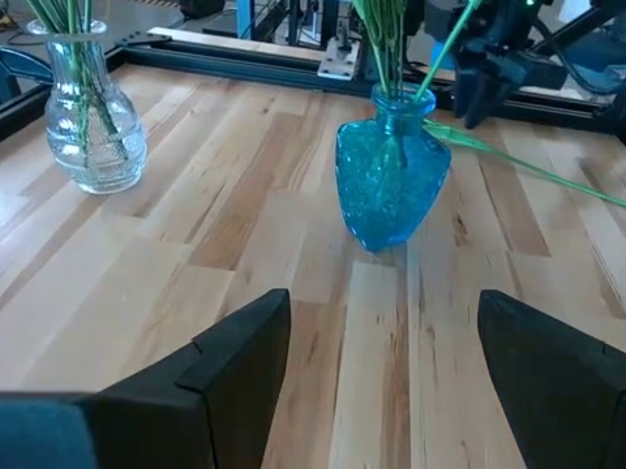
Q: I want to know how far pixel (137, 128) is from the camera. Use centimetres. Use a full sentence.
A: In camera coordinates, pixel (137, 128) has a depth of 38.4 cm.
Q: Distance of pixel (506, 315) from the lens, in centimetres? Use a full sentence.
A: The image puts pixel (506, 315) at a depth of 8.7 cm.
Q: How far from the camera would you say pixel (172, 68) is, in centimetres? Use a full sentence.
A: The distance from the camera to pixel (172, 68) is 63.3 cm.
Q: Compute the depth of pixel (544, 219) in camera coordinates. Use centimetres. Use a full sentence.
A: The distance from the camera to pixel (544, 219) is 40.4 cm.
Q: How far is pixel (544, 219) to pixel (406, 213), in centimetres? Use a full sentence.
A: distance from pixel (544, 219) to pixel (406, 213) is roughly 18.0 cm
Q: Which is further into the scene, pixel (13, 24) or pixel (373, 444)? Use a full sentence.
A: Ranking pixel (13, 24) and pixel (373, 444) by depth, the farther comes out as pixel (13, 24).
